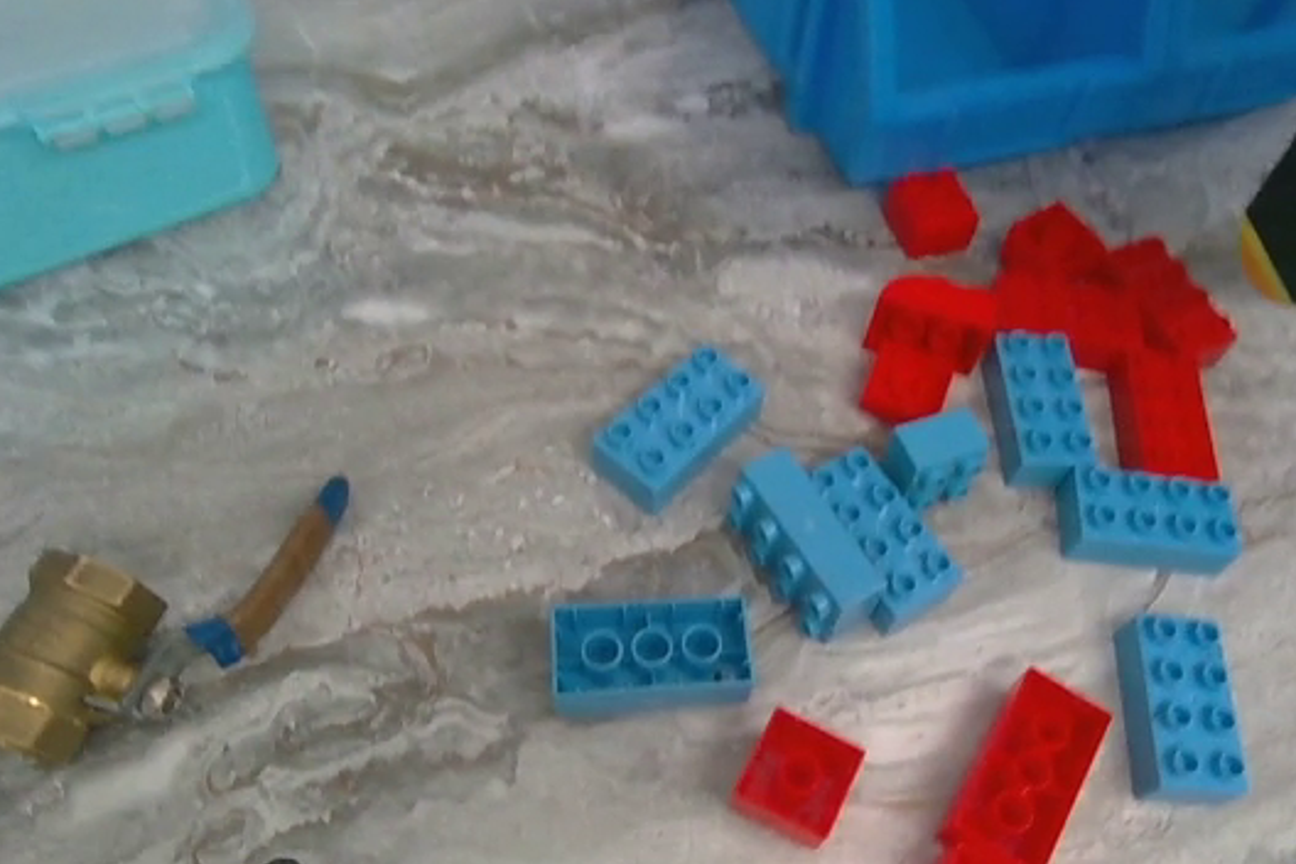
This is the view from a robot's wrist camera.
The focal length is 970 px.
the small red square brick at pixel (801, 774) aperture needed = 0.03m
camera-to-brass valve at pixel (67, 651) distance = 0.28m
